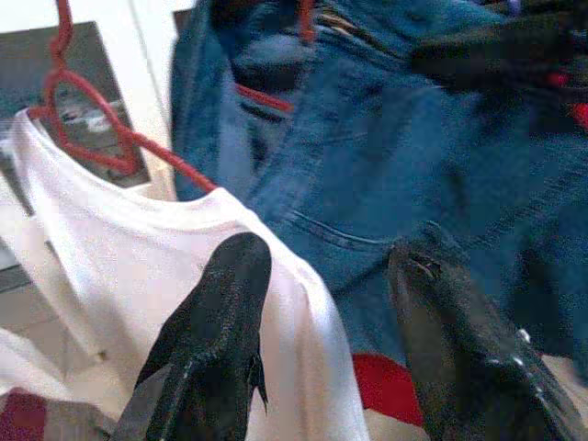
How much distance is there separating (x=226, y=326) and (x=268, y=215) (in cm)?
18.5

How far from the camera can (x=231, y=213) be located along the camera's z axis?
0.21 m

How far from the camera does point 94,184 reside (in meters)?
0.28

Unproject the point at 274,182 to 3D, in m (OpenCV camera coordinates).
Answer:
(-0.015, -0.027, 0.252)

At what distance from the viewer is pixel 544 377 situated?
0.06m

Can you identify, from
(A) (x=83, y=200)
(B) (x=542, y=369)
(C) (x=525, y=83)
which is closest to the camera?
(B) (x=542, y=369)

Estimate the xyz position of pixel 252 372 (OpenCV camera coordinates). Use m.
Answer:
(-0.009, 0.031, 0.078)

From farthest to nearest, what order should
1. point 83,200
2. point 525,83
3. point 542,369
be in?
point 83,200 > point 525,83 > point 542,369

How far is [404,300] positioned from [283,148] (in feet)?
0.61

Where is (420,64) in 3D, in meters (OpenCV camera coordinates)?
(0.072, -0.092, 0.215)

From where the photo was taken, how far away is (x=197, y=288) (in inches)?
3.02

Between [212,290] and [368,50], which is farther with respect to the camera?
[368,50]

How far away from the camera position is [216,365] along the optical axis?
61 millimetres

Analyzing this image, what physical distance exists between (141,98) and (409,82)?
610mm

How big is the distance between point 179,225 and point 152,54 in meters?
0.54

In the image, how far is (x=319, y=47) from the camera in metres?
0.24

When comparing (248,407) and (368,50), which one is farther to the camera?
(368,50)

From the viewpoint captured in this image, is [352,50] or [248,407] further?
[352,50]

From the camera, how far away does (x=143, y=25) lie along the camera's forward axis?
0.63 meters

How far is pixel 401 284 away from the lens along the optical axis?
0.293 feet

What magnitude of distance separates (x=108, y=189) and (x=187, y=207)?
0.08 meters

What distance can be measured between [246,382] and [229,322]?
0.01 m

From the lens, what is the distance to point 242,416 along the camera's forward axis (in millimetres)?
72
